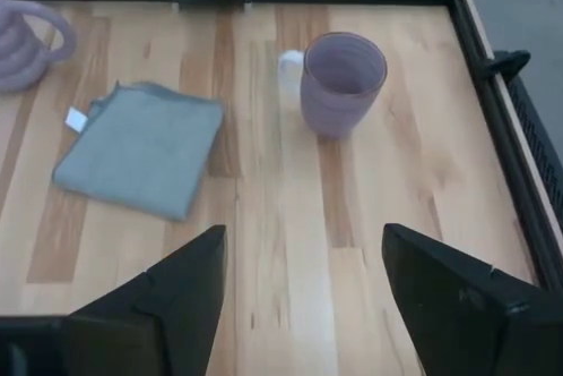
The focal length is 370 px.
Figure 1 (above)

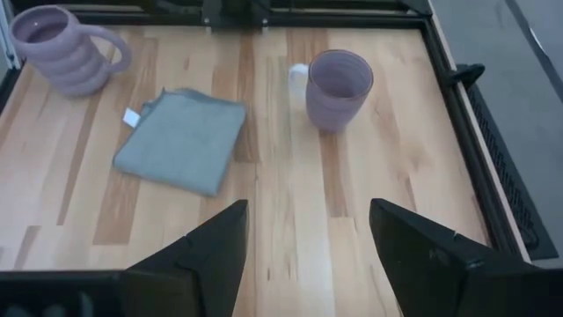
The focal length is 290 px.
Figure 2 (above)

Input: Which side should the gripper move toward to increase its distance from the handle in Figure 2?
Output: right
